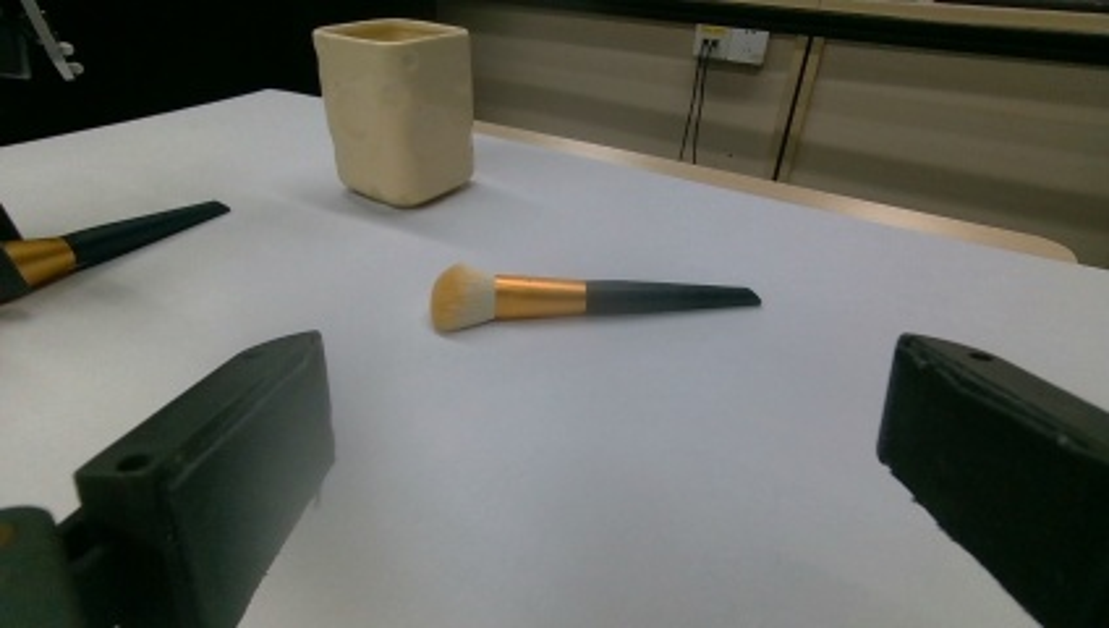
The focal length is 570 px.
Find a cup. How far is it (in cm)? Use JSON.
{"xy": [393, 61], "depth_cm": 33.8}
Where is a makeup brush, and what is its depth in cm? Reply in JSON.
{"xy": [474, 296], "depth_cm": 27.5}
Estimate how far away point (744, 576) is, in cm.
17.8
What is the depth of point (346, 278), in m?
0.32
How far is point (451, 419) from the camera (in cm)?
23.2
